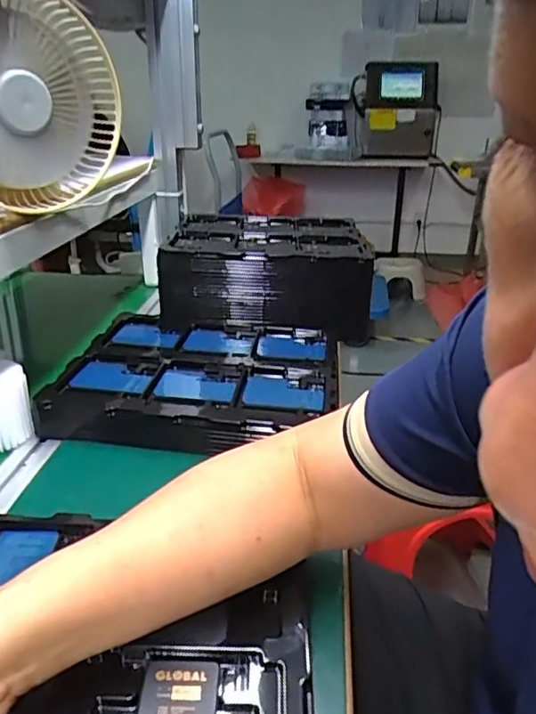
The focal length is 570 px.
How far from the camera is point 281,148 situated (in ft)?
8.699

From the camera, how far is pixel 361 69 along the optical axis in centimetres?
242.9

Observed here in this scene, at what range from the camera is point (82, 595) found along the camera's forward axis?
0.959ft

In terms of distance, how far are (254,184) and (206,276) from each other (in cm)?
180.3

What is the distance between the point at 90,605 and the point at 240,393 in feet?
1.163

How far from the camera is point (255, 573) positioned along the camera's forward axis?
14.34 inches

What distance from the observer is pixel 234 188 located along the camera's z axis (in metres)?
2.438

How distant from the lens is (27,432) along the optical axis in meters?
0.595

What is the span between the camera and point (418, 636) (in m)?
0.498

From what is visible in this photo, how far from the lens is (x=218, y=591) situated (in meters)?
0.350

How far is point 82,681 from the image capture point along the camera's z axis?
1.055 feet

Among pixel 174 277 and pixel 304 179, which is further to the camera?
pixel 304 179

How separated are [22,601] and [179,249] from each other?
1.990 ft

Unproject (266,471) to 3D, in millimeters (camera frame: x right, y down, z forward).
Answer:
(-1, 75, 371)

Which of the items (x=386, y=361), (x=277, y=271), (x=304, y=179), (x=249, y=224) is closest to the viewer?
(x=277, y=271)

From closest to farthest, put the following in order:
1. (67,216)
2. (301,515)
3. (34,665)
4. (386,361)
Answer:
(34,665) < (301,515) < (67,216) < (386,361)

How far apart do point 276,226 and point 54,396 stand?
50.2cm

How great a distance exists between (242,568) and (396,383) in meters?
0.149

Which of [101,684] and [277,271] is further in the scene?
[277,271]

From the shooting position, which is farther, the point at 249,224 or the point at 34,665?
the point at 249,224

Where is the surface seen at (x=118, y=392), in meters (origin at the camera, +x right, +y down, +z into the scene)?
(-0.166, 0.039, 0.631)

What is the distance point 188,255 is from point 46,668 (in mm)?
600

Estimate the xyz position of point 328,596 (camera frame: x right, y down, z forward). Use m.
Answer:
(0.046, 0.180, 0.425)
